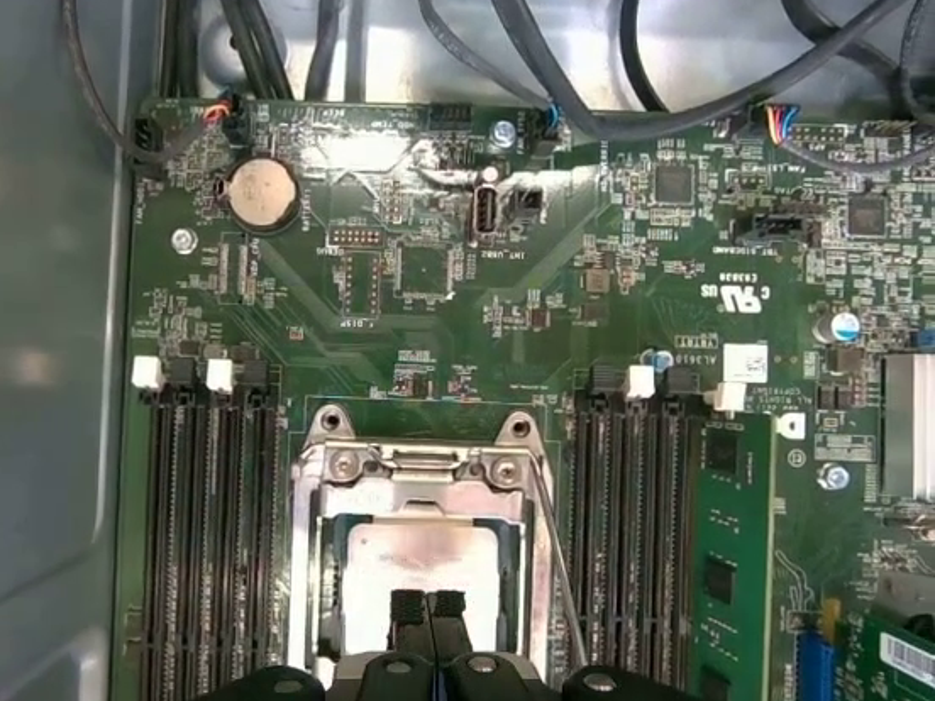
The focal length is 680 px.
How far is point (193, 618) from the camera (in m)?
0.20
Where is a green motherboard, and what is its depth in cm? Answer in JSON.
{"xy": [688, 302], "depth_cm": 19.8}
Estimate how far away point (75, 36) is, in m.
0.16
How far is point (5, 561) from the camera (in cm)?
14.7
